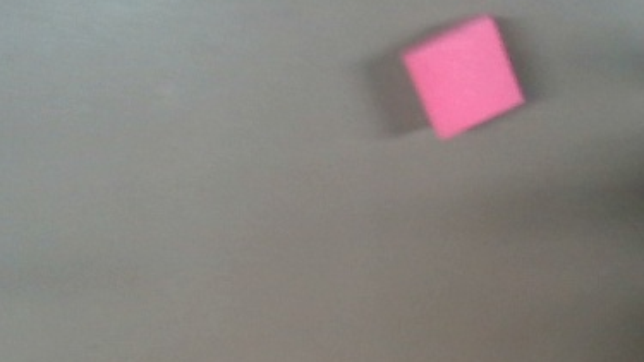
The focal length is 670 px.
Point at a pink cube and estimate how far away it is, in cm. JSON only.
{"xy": [461, 69], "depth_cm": 42.5}
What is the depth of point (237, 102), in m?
0.487
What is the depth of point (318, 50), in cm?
47.4
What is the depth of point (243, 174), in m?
0.507
